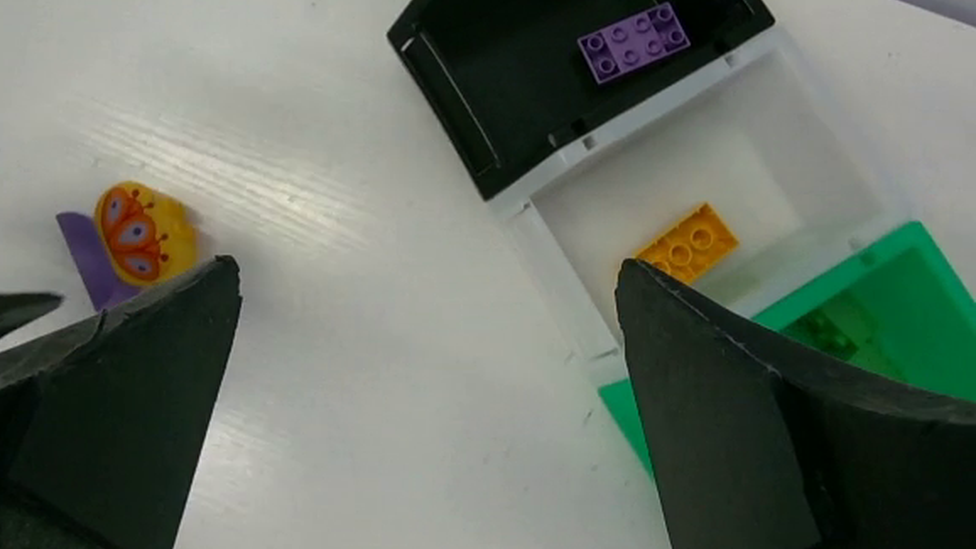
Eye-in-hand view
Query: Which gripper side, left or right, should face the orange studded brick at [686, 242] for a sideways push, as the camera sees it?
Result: right
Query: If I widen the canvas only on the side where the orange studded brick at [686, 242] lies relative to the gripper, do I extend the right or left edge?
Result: right
